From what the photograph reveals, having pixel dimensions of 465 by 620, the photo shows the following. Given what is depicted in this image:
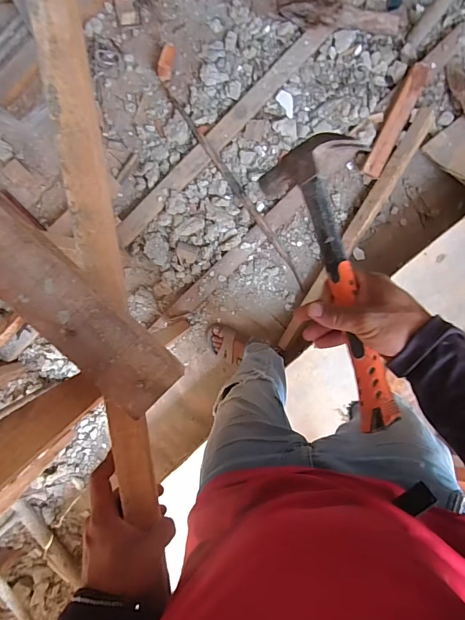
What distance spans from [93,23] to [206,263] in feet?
2.712

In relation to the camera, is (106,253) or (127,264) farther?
(127,264)

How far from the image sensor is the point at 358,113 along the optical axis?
1.134 meters

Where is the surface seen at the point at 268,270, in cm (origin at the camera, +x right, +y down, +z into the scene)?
(11.4, -12.6, 119.3)

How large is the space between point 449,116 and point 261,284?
2.560 feet

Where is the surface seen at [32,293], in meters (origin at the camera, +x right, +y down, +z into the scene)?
(-0.173, -0.014, 0.324)

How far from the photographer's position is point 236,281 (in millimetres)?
1186

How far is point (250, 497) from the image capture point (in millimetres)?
430

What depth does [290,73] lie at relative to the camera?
3.759ft

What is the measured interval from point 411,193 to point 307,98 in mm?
439

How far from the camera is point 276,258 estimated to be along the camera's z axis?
119.1cm

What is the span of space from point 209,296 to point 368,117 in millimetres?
728

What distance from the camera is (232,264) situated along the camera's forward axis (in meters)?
1.172

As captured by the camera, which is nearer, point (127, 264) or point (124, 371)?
point (124, 371)

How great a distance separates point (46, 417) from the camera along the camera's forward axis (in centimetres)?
29.6

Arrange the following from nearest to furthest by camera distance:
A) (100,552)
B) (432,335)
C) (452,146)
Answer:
(432,335) < (100,552) < (452,146)

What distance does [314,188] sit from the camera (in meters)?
0.406

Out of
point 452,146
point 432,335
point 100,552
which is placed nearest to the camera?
point 432,335

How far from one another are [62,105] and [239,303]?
0.889 m

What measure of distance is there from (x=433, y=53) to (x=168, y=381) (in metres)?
1.362

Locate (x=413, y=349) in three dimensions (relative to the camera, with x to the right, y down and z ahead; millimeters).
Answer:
(157, 35, 326)

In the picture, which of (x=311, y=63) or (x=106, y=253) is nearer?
(x=106, y=253)

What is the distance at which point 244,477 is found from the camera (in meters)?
0.484
